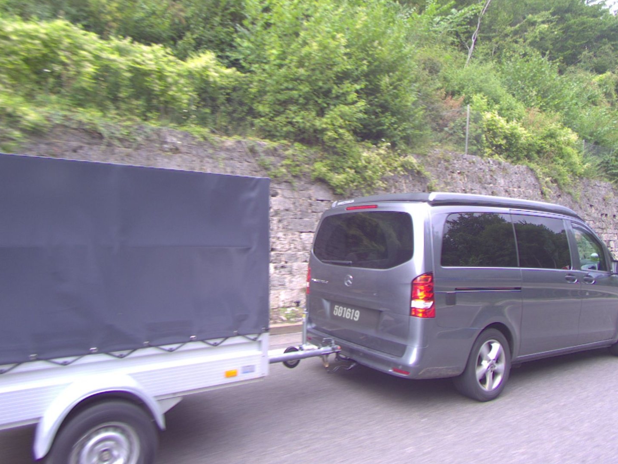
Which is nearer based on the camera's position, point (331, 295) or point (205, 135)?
point (331, 295)

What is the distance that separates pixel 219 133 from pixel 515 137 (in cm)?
1061

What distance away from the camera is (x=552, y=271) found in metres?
4.91

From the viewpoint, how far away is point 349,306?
3115mm

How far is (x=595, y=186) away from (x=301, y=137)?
13626 millimetres

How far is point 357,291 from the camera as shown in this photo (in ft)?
10.5

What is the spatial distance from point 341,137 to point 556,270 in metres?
5.68

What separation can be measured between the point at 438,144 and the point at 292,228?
10.4 meters

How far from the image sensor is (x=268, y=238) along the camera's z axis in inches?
111

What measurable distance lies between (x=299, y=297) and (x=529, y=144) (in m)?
14.7

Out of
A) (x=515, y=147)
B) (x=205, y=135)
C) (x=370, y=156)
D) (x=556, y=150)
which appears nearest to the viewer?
(x=205, y=135)

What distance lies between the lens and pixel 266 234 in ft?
9.34

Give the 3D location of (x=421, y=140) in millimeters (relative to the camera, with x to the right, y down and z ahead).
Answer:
(3197, -2504, 12319)

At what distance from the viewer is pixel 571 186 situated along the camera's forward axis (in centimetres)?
1587

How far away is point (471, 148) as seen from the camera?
13.9m

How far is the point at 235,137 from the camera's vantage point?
26.4 ft

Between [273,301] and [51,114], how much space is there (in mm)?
5407

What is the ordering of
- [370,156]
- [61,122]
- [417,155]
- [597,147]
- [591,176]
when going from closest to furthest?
[61,122], [370,156], [417,155], [591,176], [597,147]

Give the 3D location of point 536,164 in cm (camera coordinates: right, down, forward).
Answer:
(763, -218, 1479)

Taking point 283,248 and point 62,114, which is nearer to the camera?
point 283,248

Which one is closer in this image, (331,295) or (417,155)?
(331,295)

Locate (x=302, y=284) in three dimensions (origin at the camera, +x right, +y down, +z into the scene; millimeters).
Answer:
(-47, 343, 2880)

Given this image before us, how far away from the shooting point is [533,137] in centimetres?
1480
